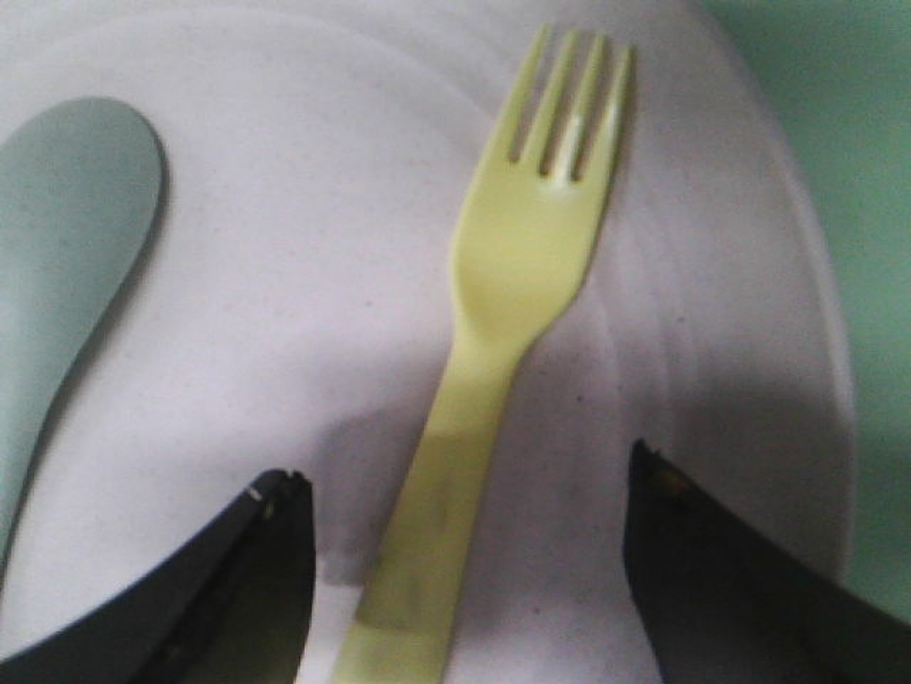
(1) Which side of the grey-green spoon at pixel <80, 170> needs a block so the fork at pixel <530, 221> can't slide sideways into it, left or right, from the camera's view?
Solution: right
(2) On a round trip from its current spot to the grey-green spoon at pixel <80, 170> and back, does the gripper's outbound leg head left in the camera view?
Solution: yes
